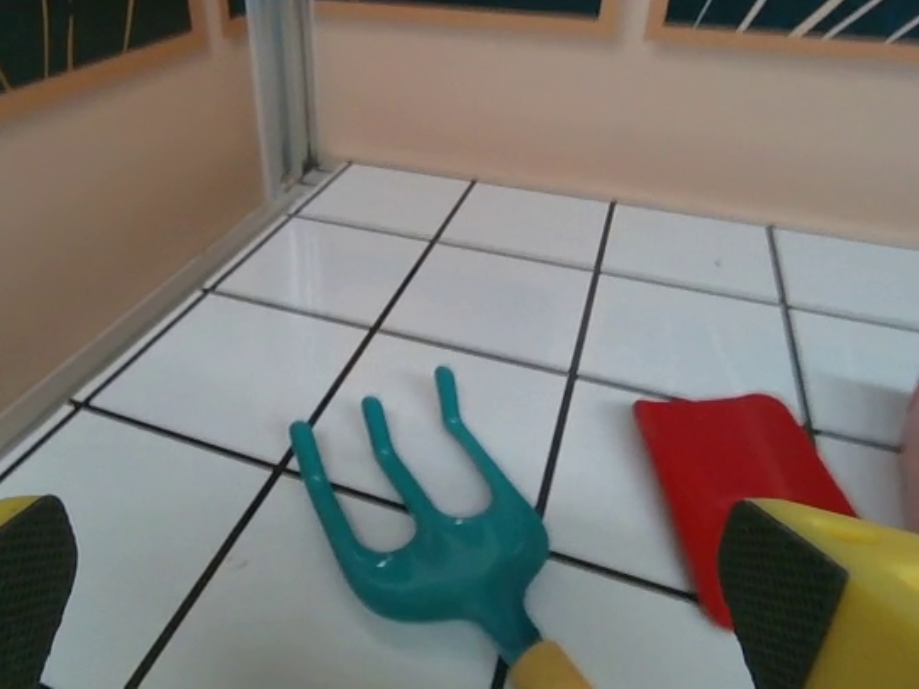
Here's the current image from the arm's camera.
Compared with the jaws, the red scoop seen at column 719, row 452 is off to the right.
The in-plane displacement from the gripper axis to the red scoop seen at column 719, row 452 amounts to 123 millimeters right and 95 millimeters down.
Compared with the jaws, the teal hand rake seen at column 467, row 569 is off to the right.
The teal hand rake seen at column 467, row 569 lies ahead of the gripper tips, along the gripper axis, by 86 millimeters.
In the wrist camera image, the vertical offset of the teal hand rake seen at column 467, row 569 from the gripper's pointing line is 108 millimeters down.
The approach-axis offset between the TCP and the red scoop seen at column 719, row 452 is 129 millimeters.
